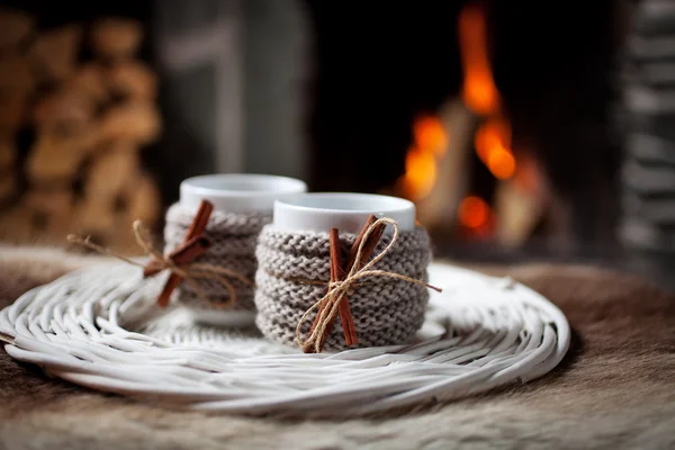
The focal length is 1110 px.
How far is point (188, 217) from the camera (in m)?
0.679
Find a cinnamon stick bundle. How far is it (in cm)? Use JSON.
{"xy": [343, 271], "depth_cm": 59.9}
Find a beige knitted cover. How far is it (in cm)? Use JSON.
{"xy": [366, 299], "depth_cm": 60.5}
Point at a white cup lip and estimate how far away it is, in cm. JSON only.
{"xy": [340, 214], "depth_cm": 60.6}
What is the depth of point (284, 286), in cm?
61.6
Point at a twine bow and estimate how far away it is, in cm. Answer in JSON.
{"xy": [171, 266], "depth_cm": 67.3}
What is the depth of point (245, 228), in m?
0.672
